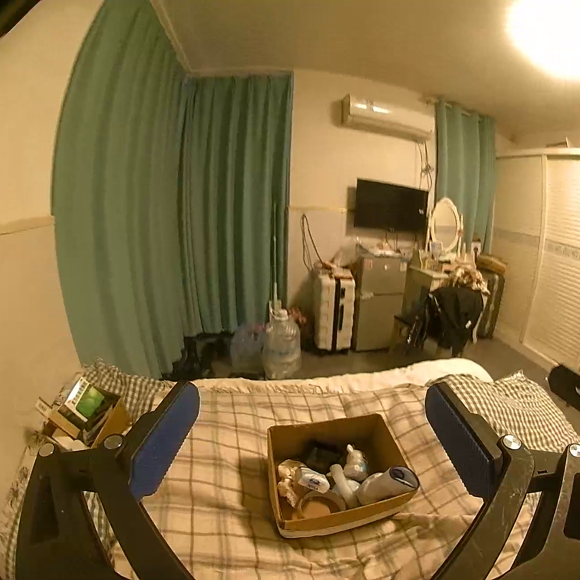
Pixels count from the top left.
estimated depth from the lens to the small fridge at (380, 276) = 211 centimetres.
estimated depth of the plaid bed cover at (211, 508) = 33 centimetres.
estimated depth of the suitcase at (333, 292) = 205 centimetres.
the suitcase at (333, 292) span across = 30 centimetres.
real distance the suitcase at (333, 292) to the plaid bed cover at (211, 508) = 180 centimetres.
